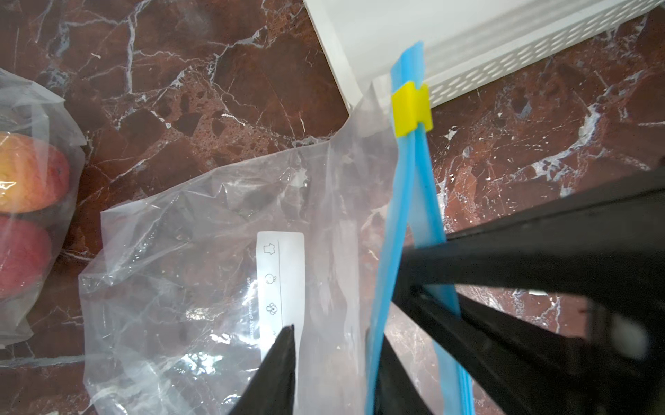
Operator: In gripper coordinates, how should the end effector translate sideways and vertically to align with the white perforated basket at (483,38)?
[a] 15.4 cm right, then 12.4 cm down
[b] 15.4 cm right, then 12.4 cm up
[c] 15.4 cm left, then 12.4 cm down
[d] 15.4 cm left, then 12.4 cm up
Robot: [b] 15.4 cm right, then 12.4 cm up
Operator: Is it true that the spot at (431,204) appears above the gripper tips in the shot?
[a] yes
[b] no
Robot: [a] yes
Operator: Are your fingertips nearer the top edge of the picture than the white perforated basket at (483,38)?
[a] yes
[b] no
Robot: [b] no
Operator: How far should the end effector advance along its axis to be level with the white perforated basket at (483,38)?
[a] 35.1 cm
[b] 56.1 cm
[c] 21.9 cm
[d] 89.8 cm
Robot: [c] 21.9 cm
